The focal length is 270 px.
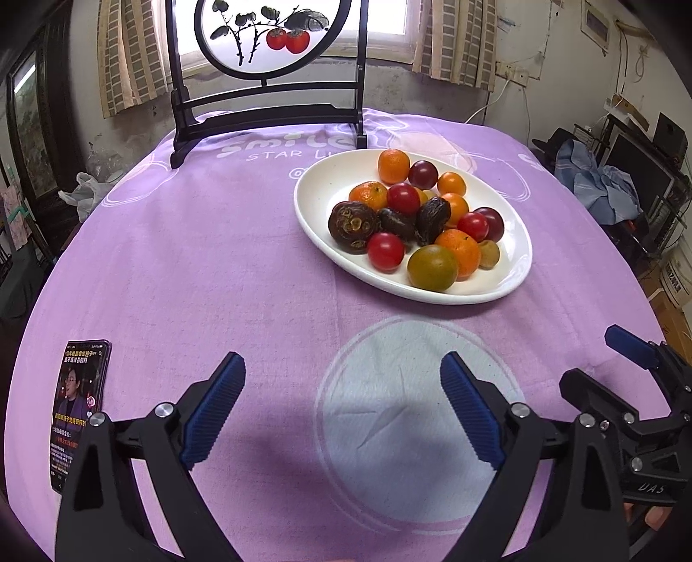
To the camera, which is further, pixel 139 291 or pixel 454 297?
pixel 139 291

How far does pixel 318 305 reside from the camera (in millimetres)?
208

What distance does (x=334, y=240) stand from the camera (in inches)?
9.32

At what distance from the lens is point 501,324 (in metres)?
0.200

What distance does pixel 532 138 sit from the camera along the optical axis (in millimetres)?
940

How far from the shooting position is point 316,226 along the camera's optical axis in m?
0.240

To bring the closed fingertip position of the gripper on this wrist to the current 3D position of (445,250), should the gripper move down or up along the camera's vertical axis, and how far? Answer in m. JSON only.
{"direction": "up", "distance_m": 0.061}

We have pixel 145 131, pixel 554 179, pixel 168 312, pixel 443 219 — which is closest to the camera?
pixel 168 312

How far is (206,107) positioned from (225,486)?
1240 mm

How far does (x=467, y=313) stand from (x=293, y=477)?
0.181 metres

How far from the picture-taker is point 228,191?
30.9cm

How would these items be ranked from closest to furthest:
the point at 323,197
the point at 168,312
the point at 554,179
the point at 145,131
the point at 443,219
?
the point at 168,312, the point at 443,219, the point at 323,197, the point at 554,179, the point at 145,131

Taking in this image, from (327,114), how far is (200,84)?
2.692ft

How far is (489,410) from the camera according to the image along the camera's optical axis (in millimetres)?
70

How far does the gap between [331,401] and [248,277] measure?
127 millimetres

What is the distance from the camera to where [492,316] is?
0.205m

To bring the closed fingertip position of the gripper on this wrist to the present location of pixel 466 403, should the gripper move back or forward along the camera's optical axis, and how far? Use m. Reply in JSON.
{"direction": "back", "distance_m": 0.046}

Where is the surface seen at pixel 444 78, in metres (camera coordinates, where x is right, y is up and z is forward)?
(0.342, 0.688, 0.640)

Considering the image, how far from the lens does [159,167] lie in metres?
0.374

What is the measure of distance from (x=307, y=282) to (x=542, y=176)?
511 millimetres

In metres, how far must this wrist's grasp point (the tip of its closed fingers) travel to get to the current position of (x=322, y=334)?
0.064

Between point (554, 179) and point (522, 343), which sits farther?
point (554, 179)

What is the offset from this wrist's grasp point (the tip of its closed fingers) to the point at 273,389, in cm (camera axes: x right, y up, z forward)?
(-4.6, -3.5, 3.4)

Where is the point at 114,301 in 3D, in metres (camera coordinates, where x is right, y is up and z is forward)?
(-0.229, -0.017, 0.195)

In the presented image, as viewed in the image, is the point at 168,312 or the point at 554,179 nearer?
the point at 168,312

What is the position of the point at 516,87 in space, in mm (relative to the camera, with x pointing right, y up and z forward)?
(800, 903, 760)

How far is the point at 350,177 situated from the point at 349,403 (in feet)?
0.852
